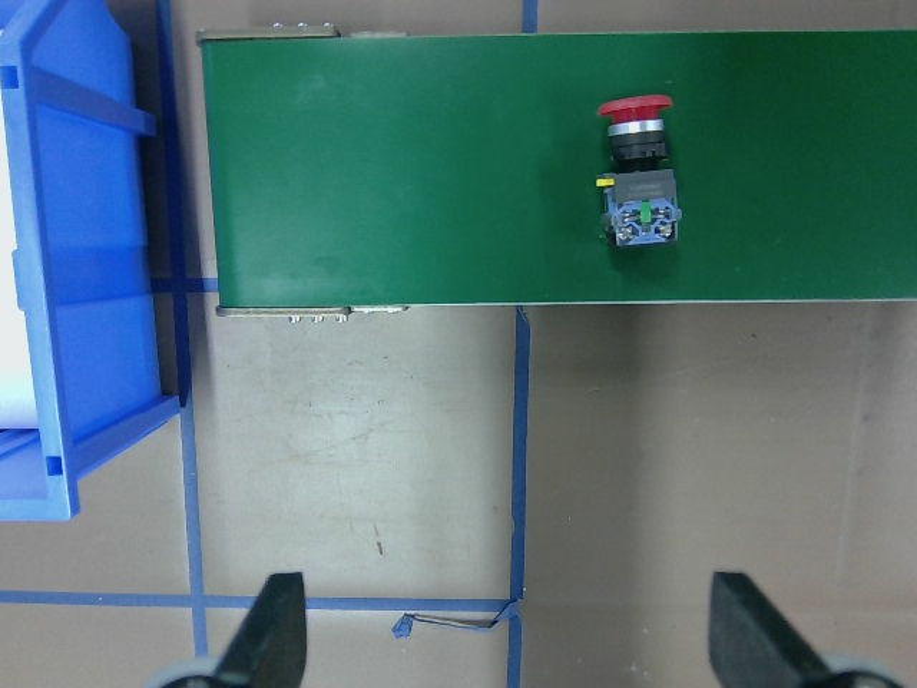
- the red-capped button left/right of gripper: right
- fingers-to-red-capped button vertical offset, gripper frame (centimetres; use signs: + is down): -16
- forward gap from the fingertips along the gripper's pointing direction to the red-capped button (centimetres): 22
